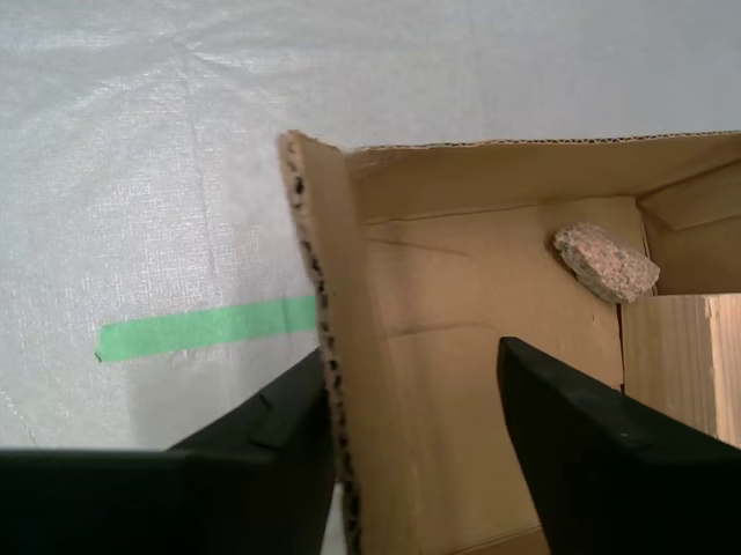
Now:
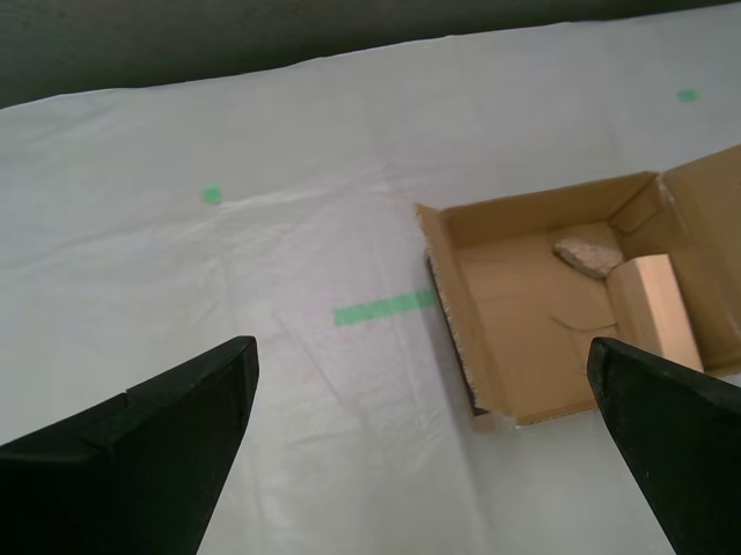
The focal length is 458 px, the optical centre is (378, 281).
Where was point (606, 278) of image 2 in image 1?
[624, 305]
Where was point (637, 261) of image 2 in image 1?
[707, 303]
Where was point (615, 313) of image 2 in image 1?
[624, 368]
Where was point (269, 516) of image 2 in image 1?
out of view
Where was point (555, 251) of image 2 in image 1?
[553, 246]
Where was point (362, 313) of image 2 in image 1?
[161, 337]
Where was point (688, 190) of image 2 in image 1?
out of view
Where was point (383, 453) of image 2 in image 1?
out of view
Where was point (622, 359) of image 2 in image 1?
on the gripper
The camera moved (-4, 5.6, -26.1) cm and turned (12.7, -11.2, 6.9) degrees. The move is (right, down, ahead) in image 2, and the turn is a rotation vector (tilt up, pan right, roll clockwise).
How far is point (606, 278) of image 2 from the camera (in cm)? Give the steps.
Same point in image 1: (624, 305)
Lens distortion: small
With the camera's turn undone = (624, 305) rotated by (-12.7, 11.2, -6.9) degrees = (774, 379)
Disparity in x = 774 - 606 = 168 px
Pixels from centre = 774 - 378 = 396 px
Depth = (focal length * move right - pixels from centre * move ahead) / disparity = (458 * (-4) - 396 * (-26.1)) / 168 = (-1832 - (-10335.6)) / 168 = 8503.6 / 168 = 50.6 cm
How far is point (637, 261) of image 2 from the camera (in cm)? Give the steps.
Same point in image 1: (707, 303)
Lens distortion: small
With the camera's turn undone = (707, 303) rotated by (-12.7, 11.2, -6.9) degrees = (888, 366)
Disparity in x = 888 - 637 = 251 px
Pixels from centre = 888 - 378 = 510 px
Depth = (focal length * move right - pixels from centre * move ahead) / disparity = (458 * (-4) - 510 * (-26.1)) / 251 = (-1832 - (-13311)) / 251 = 11479 / 251 = 45.7 cm
